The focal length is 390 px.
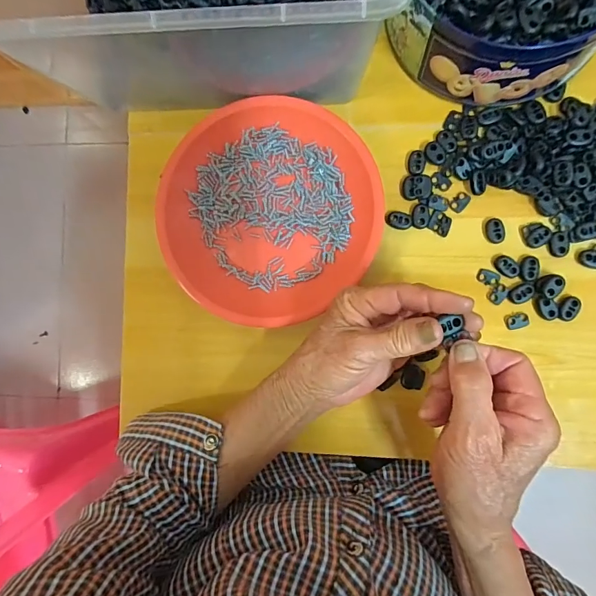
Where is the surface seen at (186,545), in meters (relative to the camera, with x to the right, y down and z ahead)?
(-0.094, 0.209, 0.329)

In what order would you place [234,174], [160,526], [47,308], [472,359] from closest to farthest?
[472,359], [160,526], [234,174], [47,308]

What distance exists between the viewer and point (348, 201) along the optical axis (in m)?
0.35

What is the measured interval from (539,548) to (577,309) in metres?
0.90

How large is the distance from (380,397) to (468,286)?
0.13 metres

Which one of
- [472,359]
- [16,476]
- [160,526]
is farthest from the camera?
[16,476]

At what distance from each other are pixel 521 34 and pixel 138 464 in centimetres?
42.4

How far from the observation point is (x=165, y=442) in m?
0.32

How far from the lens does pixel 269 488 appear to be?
35.0 cm

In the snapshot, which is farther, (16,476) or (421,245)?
(16,476)

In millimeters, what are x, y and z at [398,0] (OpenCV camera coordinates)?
(55, -163, 213)

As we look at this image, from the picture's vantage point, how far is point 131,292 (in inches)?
14.56

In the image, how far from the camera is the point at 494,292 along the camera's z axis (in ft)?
1.12

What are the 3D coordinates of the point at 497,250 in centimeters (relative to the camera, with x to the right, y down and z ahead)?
(17.5, -4.2, 34.0)

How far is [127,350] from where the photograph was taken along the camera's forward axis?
378 mm

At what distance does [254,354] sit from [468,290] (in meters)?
0.20

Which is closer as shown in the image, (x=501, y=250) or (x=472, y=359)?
(x=472, y=359)

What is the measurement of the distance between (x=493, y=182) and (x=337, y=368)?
21.3 cm

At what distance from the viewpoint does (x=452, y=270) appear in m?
0.35

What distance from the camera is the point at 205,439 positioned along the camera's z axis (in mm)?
312

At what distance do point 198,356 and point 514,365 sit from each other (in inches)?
10.43

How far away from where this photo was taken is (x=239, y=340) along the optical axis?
14.39 inches

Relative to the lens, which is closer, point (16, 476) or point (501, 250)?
point (501, 250)
